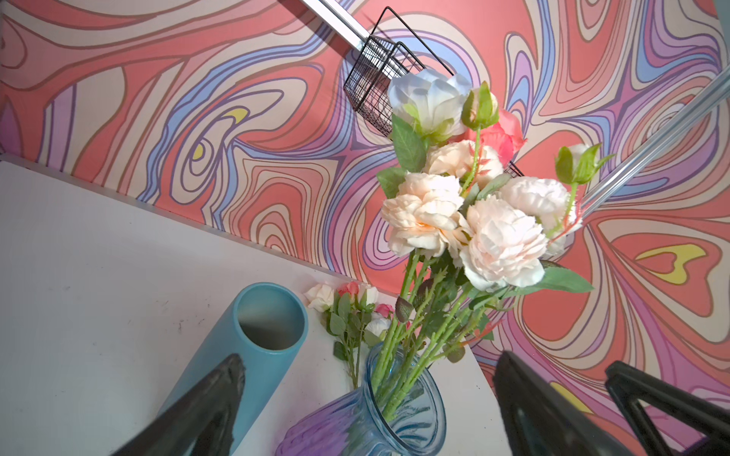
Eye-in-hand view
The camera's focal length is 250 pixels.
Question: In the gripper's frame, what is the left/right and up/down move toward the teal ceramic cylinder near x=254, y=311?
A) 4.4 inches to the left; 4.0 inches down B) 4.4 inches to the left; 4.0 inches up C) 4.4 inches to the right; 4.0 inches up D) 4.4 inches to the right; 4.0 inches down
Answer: A) 4.4 inches to the left; 4.0 inches down

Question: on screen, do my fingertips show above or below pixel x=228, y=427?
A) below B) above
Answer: B) above

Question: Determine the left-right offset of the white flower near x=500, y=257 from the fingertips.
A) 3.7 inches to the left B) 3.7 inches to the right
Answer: B) 3.7 inches to the right

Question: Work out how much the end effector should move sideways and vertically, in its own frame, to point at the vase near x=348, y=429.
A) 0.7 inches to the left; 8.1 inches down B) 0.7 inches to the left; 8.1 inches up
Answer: A) 0.7 inches to the left; 8.1 inches down

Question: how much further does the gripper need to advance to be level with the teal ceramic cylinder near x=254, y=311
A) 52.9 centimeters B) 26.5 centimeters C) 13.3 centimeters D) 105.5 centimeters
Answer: C) 13.3 centimeters

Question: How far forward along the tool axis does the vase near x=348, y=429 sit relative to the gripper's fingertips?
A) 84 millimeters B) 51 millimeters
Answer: A) 84 millimeters

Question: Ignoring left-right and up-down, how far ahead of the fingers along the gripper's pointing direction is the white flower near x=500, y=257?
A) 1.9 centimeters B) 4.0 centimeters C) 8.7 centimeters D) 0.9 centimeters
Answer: C) 8.7 centimeters

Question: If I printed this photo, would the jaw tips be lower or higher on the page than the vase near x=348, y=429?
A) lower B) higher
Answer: B) higher

